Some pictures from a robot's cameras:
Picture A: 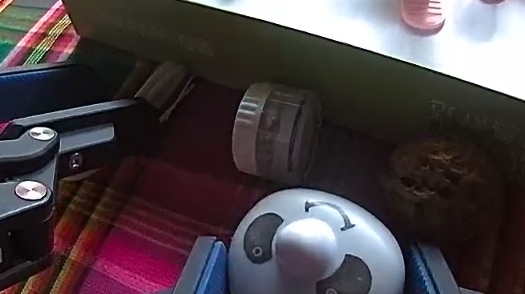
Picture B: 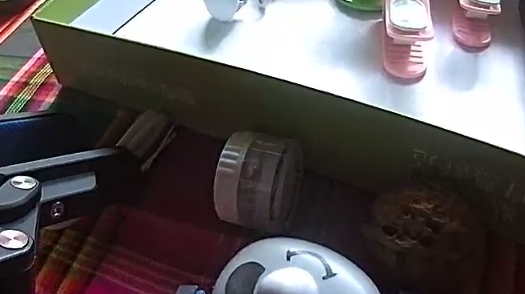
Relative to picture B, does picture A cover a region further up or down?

Down.

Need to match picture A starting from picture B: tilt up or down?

Down.

